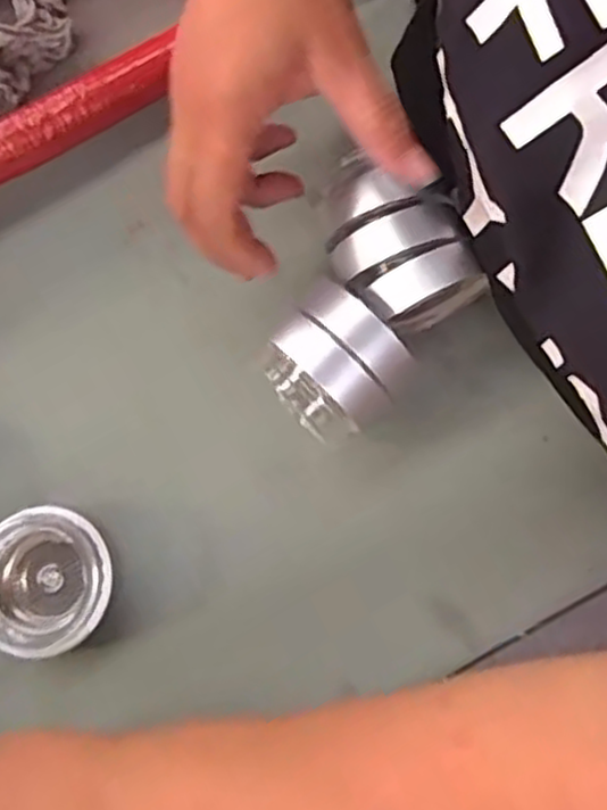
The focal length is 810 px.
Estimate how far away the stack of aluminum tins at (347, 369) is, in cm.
38.6
